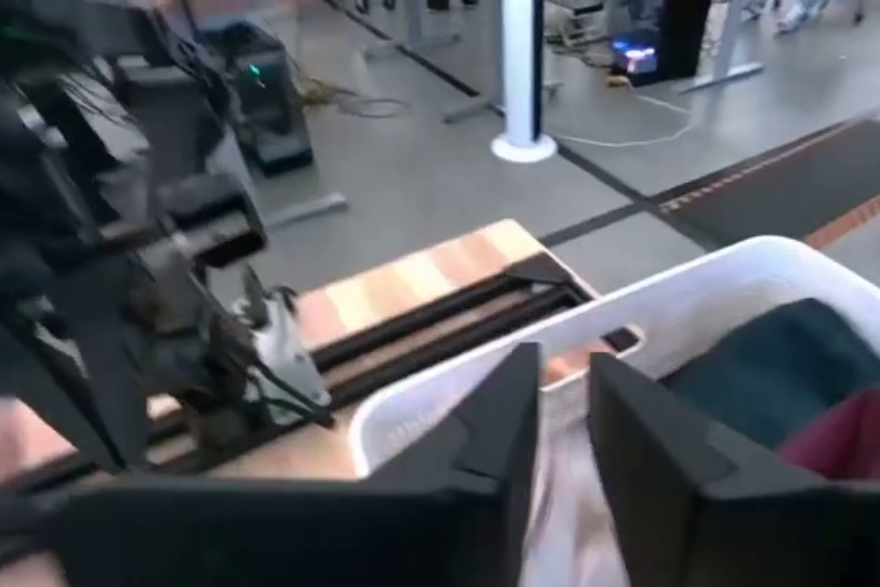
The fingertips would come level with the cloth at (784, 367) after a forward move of 0.161m.
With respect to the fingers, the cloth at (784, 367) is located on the right.
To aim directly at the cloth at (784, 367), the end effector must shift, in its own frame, down.
